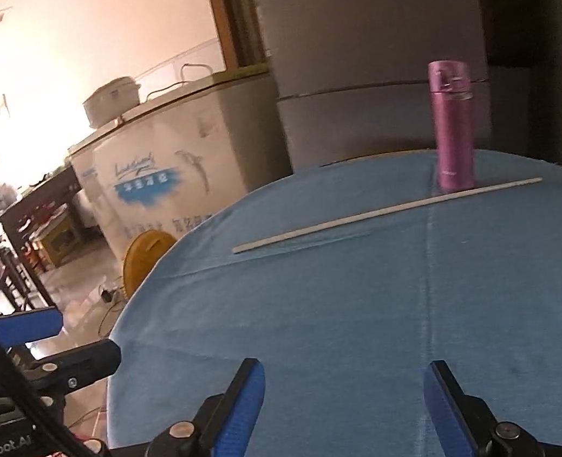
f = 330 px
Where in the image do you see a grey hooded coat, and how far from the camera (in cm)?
No grey hooded coat in view.

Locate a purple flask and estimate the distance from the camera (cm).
452,125, 45 centimetres

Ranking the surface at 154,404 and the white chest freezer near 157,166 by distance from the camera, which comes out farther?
white chest freezer near 157,166

